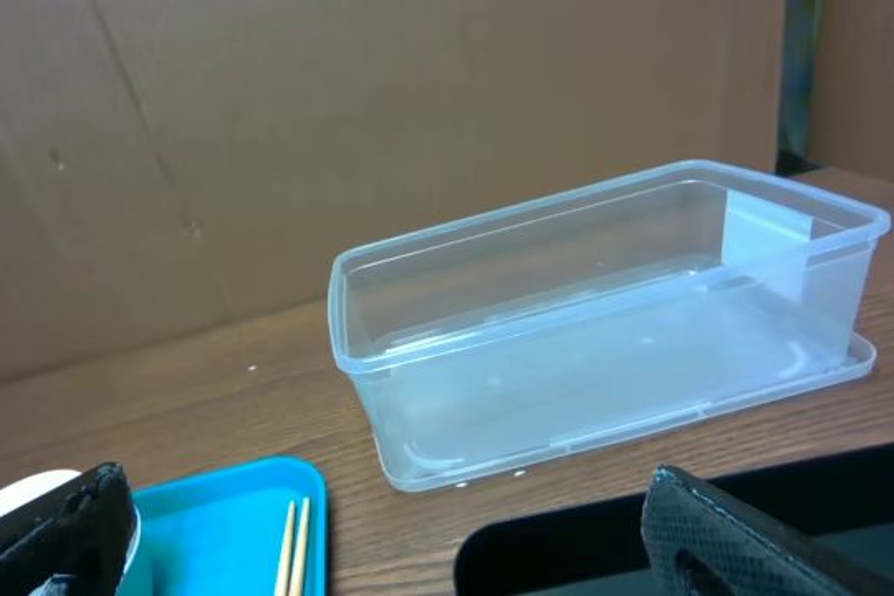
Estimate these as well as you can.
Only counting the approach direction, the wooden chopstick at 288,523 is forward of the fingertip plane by 17.2 centimeters.
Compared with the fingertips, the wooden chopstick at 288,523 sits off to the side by 6.2 centimeters left.
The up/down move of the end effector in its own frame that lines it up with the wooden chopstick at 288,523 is 19.7 centimeters down.
